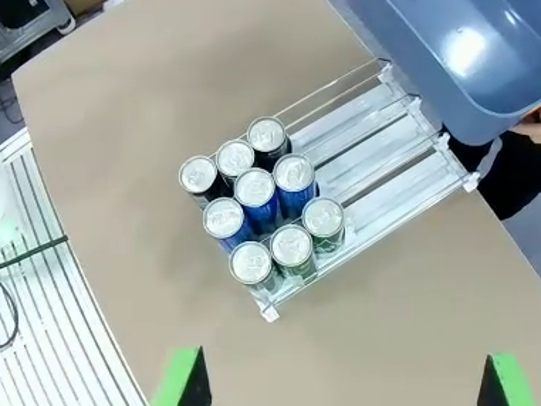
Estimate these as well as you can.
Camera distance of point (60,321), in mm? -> ~907 mm
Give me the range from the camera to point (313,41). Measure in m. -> ~0.863 m
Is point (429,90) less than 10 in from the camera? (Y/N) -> N
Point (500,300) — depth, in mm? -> ~688 mm
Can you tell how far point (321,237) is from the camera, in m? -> ~0.614 m
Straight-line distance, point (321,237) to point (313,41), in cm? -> ~40.9 cm
